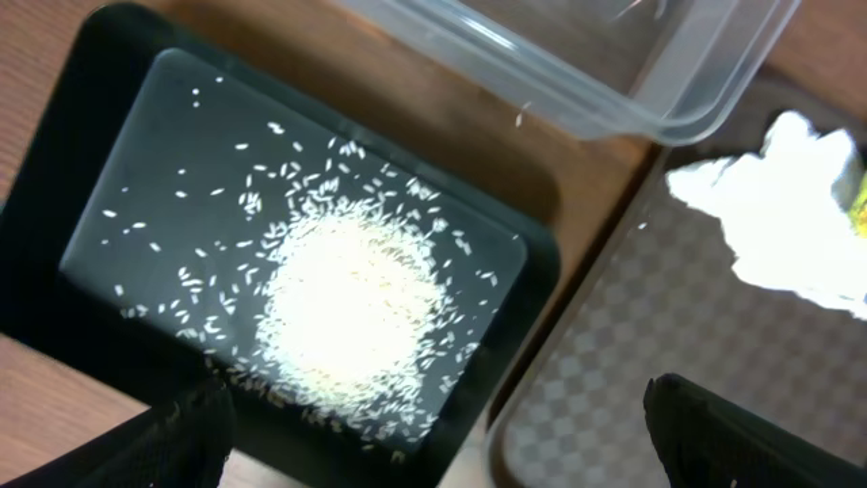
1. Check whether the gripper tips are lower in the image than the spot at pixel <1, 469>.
no
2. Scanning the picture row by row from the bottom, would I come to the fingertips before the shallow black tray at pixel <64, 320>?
yes
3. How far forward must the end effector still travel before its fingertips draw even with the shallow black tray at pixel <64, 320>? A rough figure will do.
5 inches
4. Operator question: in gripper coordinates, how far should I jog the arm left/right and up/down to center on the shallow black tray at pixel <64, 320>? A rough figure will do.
9 inches left, then 3 inches down
